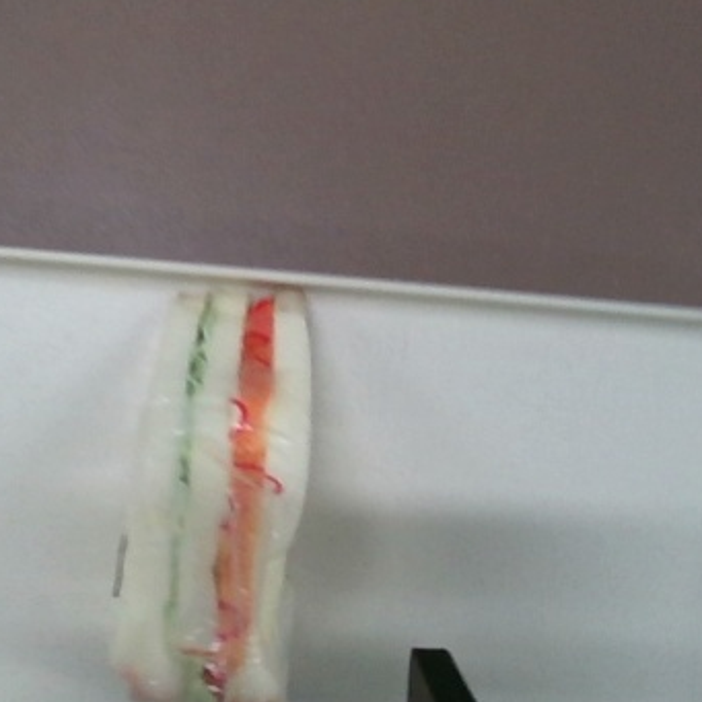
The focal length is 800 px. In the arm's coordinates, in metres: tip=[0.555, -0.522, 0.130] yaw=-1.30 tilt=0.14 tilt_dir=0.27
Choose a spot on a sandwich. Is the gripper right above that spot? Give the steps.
Sandwich: at (215, 519)
Spot straight below the gripper: (199, 578)
Offset right in the picture ≈ 0.005 m
Offset up in the picture ≈ 0.016 m
Picture right, in the arm's axes = (cos(yaw), sin(yaw)) = (cos(-1.30), sin(-1.30)) = (0.267, -0.964)
Picture up, in the arm's axes = (-sin(yaw), cos(yaw)) = (0.964, 0.267)
Move = offset right × picture right + offset up × picture up = 0.005 × (0.267, -0.964) + 0.016 × (0.964, 0.267) = (0.017, -0.001) m
Target = tip + move = (0.555, -0.522) + (0.017, -0.001) = (0.572, -0.523) m
Distance to move = √(0.017² + (-0.001)²) = 0.017 m
Lined up (within 0.02 m)? 0.017 < 0.02, so yes
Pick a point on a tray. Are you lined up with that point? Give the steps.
Tray: at (567, 519)
Spot straight below the gripper: (199, 578)
Offset right in the picture ≈ 0.132 m
Offset up in the picture ≈ 0.006 m
Picture right, in the arm's axes = (cos(yaw), sin(yaw)) = (cos(-1.30), sin(-1.30)) = (0.267, -0.964)
Picture up, in the arm's axes = (-sin(yaw), cos(yaw)) = (0.964, 0.267)
Move = offset right × picture right + offset up × picture up = 0.132 × (0.267, -0.964) + 0.006 × (0.964, 0.267) = (0.041, -0.126) m
Target = tip + move = (0.555, -0.522) + (0.041, -0.126) = (0.596, -0.648) m
Distance to move = √(0.041² + (-0.126)²) = 0.133 m
Lined up (within 0.02 m)? 0.133 ≥ 0.02, so no
